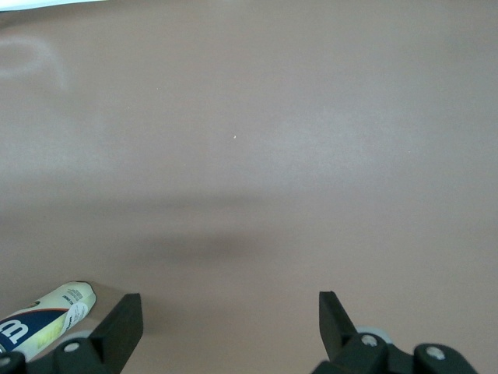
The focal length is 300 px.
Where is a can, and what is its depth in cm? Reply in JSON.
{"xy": [29, 329], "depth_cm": 42.2}
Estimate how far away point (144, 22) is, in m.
0.555
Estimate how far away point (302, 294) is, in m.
0.561
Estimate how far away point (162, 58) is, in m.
0.556
